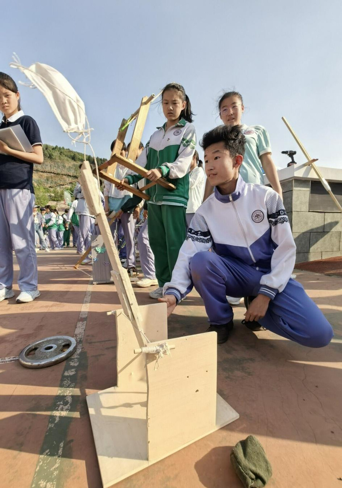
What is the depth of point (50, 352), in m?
1.331
